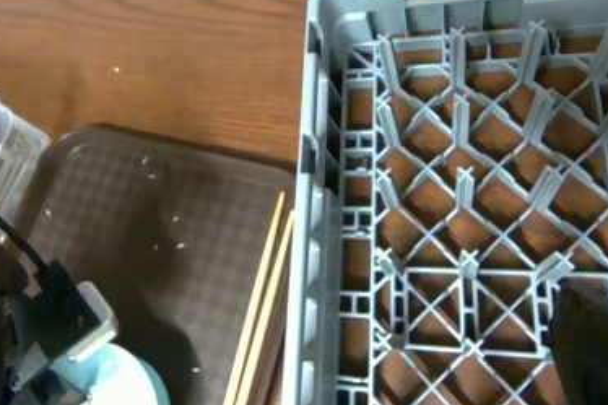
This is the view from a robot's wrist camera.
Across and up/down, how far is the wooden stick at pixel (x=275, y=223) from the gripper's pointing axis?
left: 8 mm and down: 186 mm
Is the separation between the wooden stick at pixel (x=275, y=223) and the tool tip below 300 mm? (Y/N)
N
